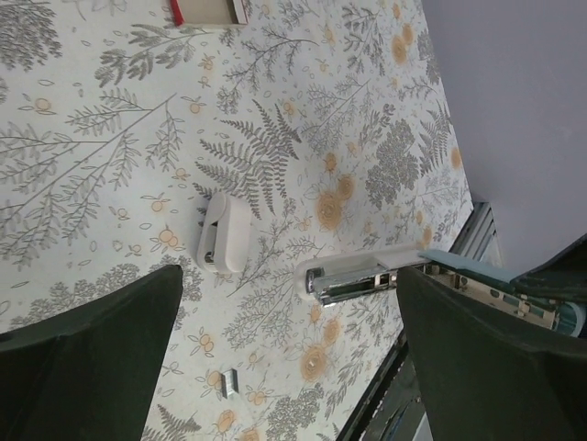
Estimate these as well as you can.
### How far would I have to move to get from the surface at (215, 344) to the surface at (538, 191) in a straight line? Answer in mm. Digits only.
694

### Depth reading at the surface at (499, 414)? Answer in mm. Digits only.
75

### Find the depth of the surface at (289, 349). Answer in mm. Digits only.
373

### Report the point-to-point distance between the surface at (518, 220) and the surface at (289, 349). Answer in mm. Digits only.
636

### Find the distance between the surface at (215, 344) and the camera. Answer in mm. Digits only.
311

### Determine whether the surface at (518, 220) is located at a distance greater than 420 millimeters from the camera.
Yes.

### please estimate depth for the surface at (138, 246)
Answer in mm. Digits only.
266

